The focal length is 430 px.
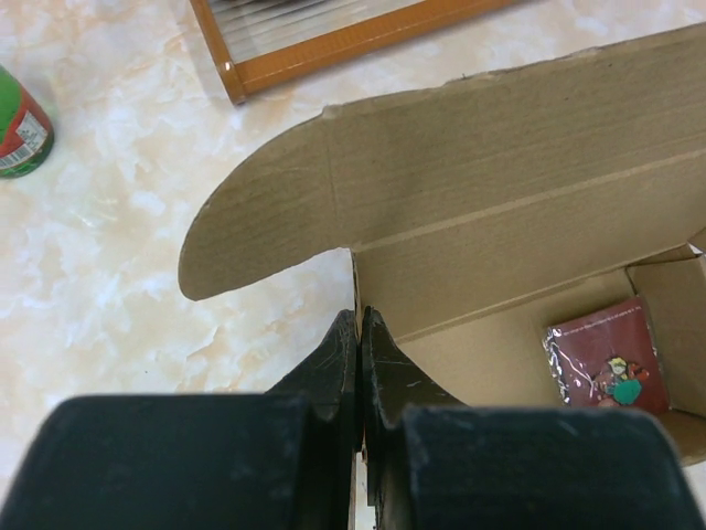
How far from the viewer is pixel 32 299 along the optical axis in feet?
0.891

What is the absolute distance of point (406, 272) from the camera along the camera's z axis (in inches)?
5.95

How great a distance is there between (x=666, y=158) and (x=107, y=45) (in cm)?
36.6

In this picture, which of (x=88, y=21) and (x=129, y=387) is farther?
(x=88, y=21)

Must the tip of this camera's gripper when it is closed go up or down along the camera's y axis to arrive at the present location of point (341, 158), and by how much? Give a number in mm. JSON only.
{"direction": "up", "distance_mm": 42}

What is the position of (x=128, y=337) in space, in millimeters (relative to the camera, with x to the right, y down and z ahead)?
(-143, 44, 266)

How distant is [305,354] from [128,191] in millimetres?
164

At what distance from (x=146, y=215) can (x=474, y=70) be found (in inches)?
10.01

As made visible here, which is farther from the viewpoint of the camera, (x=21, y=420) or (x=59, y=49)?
(x=59, y=49)

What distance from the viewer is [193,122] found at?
0.997ft

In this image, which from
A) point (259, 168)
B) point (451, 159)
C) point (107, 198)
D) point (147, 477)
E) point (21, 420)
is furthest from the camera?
point (107, 198)

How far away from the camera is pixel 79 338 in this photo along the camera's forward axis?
26.5 cm

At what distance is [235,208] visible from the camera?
0.297 ft

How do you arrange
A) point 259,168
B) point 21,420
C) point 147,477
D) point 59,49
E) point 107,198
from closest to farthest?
point 147,477, point 259,168, point 21,420, point 107,198, point 59,49

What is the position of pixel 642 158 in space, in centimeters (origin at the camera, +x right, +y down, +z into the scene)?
(9.1, -3.4, 13.7)

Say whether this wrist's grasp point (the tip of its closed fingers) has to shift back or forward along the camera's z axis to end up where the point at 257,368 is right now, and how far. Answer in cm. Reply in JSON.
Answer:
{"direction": "forward", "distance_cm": 11.1}

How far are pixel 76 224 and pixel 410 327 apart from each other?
231mm

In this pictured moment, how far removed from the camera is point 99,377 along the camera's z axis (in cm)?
25.9

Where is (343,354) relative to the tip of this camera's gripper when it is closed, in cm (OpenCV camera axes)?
(-0.4, 0.2, -4.7)

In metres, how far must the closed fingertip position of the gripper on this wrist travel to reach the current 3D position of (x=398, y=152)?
0.070

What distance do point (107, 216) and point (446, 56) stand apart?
0.265 m

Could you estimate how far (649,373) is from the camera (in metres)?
0.249

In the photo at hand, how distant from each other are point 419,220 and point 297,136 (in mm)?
52

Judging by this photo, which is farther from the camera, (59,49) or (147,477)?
(59,49)

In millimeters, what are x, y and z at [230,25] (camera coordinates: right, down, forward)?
(-97, -180, 321)

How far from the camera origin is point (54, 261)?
0.912ft

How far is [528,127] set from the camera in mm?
107
